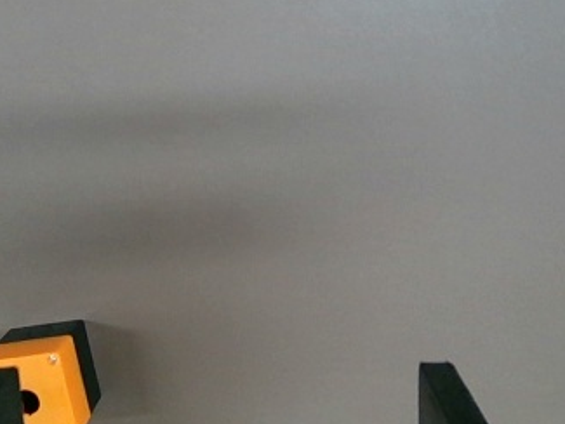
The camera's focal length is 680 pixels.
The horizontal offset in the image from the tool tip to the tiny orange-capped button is 0.157 m left.
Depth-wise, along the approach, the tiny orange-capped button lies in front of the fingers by 0.355 m.
